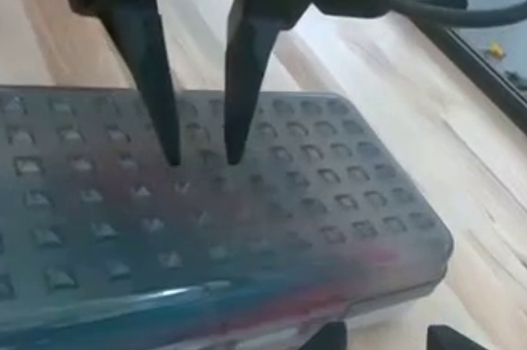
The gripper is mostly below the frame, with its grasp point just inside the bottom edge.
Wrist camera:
Question: How far away from the fingertips is the supplies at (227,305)?
Answer: 8.7 cm.

